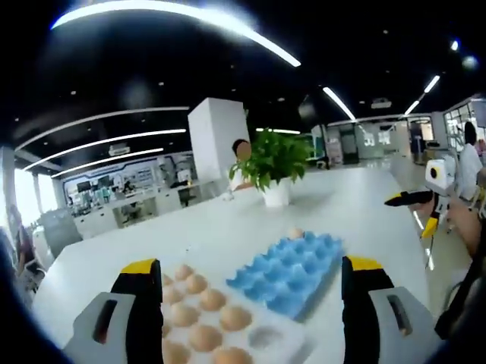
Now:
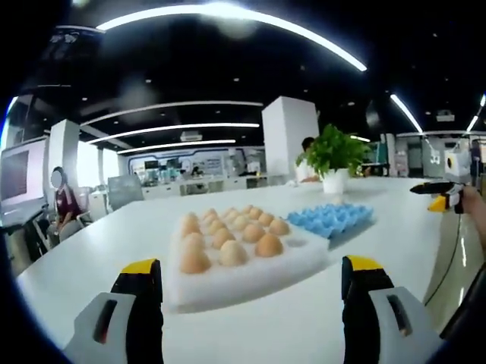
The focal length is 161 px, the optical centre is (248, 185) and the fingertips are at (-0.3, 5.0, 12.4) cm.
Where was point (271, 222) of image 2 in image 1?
[221, 309]
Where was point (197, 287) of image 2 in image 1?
out of view
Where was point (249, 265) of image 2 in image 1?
out of view
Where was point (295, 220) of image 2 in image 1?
[248, 281]
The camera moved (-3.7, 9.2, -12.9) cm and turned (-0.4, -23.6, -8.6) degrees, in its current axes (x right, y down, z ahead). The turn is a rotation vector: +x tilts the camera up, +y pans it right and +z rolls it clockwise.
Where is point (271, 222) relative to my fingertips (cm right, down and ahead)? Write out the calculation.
In image 1: (221, 309)
Lens distortion: too large to triangulate
Depth by eye ≈ 29.7 cm
Right of the camera ≈ 4.3 cm
Down from the camera ≈ 7.0 cm
Offset = (right, down, depth) − fingertips = (4.3, 7.0, 29.7) − (-0.3, 5.0, 12.4) = (4.6, 2.0, 17.3) cm
Is that point where the fingertips would close? no
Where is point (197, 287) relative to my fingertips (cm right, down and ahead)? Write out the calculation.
In image 1: out of view, so can't triangulate
Depth by eye ≈ 15.5 cm
Right of the camera ≈ -6.0 cm
Down from the camera ≈ 12.0 cm
Offset = (right, down, depth) − fingertips = (-6.0, 12.0, 15.5) − (-0.3, 5.0, 12.4) = (-5.7, 7.0, 3.1) cm
Is that point where the fingertips would close? no
